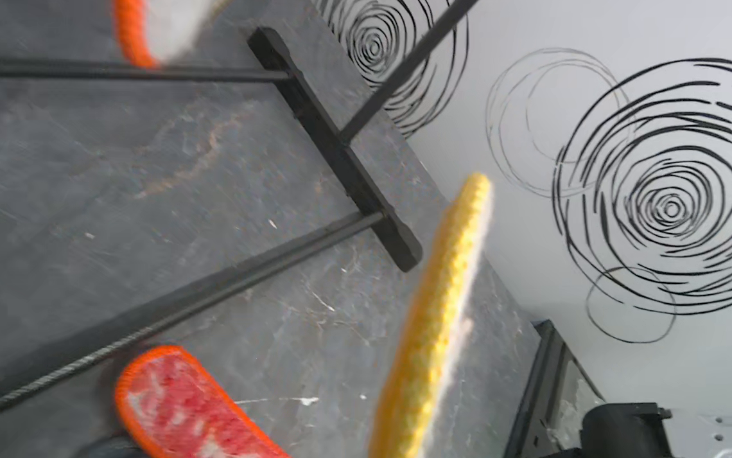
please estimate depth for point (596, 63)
around 57.3 centimeters
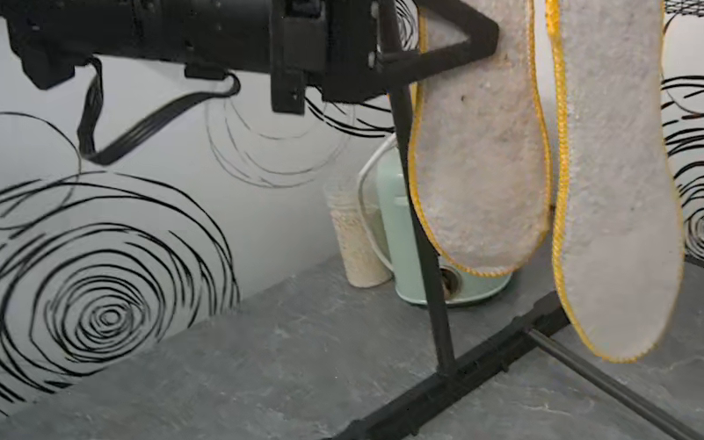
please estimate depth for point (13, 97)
around 71.4 centimeters
